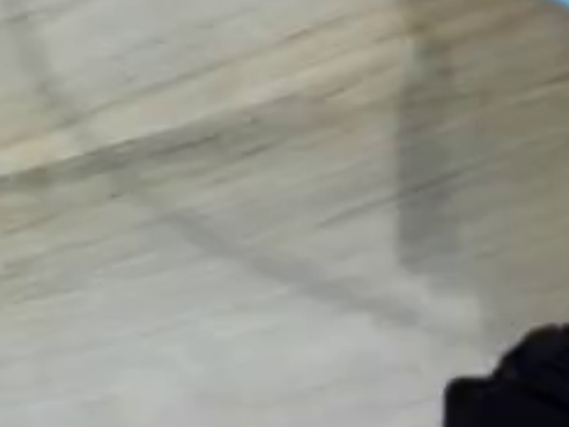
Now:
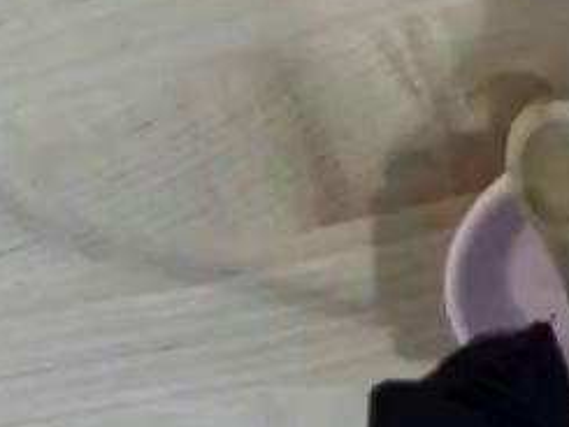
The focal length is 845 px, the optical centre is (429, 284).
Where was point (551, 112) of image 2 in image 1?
moved
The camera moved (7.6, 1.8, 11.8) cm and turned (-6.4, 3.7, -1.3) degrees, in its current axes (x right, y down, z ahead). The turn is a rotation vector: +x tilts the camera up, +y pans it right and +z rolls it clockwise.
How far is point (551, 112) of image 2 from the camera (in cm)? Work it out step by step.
Match in image 1: it moved, so can't triangulate
Estimated depth ≈ 18.3 cm
